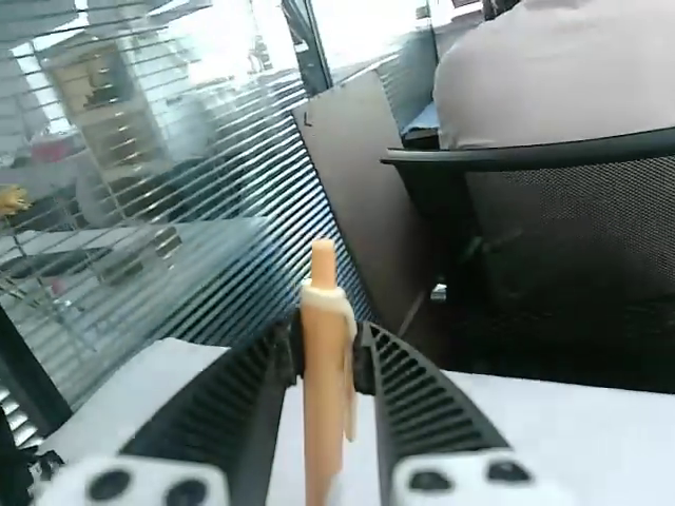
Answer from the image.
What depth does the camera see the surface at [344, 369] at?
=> 13.4 centimetres
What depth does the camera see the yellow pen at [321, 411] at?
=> 14.0 centimetres
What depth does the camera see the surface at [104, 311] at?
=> 75.0 centimetres
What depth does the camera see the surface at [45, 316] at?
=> 68.4 centimetres
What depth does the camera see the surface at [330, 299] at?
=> 13.0 centimetres
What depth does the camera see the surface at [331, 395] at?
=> 13.7 centimetres
